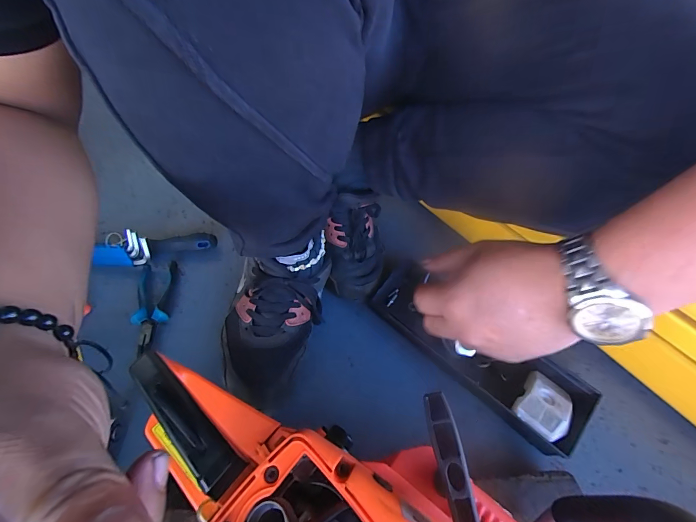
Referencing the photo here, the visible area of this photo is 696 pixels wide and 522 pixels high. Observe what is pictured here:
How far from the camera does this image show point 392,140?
370 mm

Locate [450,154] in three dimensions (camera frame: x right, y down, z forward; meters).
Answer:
(0.099, -0.102, 0.332)

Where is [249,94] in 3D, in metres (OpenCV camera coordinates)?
(-0.047, -0.079, 0.165)

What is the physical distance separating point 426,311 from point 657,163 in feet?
0.62

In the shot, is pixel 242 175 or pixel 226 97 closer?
pixel 226 97

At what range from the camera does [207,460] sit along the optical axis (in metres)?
0.23

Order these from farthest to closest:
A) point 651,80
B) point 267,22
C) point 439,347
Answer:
point 439,347 → point 651,80 → point 267,22

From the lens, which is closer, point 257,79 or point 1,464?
point 1,464

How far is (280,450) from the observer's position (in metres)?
0.21

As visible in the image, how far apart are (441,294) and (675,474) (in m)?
0.38

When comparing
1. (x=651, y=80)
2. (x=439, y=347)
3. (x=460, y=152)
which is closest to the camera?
(x=651, y=80)

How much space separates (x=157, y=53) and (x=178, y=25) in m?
0.02

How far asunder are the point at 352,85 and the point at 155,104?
106 millimetres

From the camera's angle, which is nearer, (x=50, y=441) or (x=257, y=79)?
(x=50, y=441)

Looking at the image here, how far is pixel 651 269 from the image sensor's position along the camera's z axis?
7.35 inches

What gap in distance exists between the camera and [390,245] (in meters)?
0.54

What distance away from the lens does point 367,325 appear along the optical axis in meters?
0.49

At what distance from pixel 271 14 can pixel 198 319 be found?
43.3 centimetres

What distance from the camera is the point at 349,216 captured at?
472 millimetres

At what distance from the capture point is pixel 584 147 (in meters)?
0.27

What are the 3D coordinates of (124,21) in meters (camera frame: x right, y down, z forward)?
(-0.084, -0.090, 0.129)

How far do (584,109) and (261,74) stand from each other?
245mm

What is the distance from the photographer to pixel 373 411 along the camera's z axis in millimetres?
429
